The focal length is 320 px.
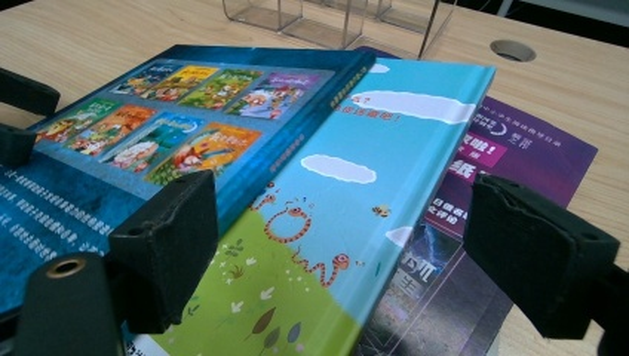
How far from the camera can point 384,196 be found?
0.444 feet

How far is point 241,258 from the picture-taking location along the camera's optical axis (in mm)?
126

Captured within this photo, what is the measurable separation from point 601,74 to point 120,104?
0.46m

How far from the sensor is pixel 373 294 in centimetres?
10.6

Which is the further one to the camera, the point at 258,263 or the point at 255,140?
the point at 255,140

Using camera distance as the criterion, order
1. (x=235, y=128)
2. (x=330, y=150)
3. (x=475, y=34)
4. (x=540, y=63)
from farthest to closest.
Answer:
(x=475, y=34)
(x=540, y=63)
(x=235, y=128)
(x=330, y=150)

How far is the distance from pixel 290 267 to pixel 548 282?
0.258ft

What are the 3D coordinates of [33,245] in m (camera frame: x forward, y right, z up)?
(0.150, -0.131, -0.032)

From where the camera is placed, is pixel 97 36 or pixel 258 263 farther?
pixel 97 36

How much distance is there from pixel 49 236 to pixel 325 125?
14.7 cm

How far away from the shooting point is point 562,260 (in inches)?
2.54

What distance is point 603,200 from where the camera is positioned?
0.758 ft

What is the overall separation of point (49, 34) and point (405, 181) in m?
0.43

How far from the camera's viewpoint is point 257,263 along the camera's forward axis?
12.3cm

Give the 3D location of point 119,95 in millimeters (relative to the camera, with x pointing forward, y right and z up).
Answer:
(250, -152, 64)

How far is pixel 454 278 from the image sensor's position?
0.466ft

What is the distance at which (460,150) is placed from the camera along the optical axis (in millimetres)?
196
